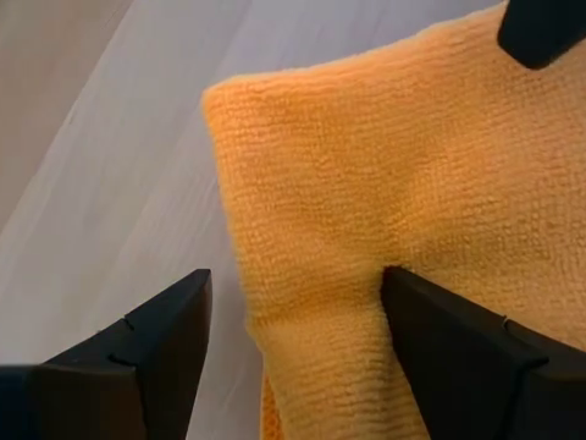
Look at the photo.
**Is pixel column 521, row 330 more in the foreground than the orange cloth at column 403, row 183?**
yes

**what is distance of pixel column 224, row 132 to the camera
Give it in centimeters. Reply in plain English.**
The depth is 9.9 centimetres.

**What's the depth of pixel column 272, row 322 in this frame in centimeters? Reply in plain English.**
The camera is 9.8 centimetres from pixel column 272, row 322.

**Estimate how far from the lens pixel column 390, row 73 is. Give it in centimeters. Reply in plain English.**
I'd say 10.3 centimetres.

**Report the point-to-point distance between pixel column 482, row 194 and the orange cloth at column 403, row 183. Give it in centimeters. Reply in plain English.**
It's about 1.9 centimetres.

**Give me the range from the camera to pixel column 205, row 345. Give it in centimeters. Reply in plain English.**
It's 9.5 centimetres away.

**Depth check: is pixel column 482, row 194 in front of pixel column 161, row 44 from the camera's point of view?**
yes

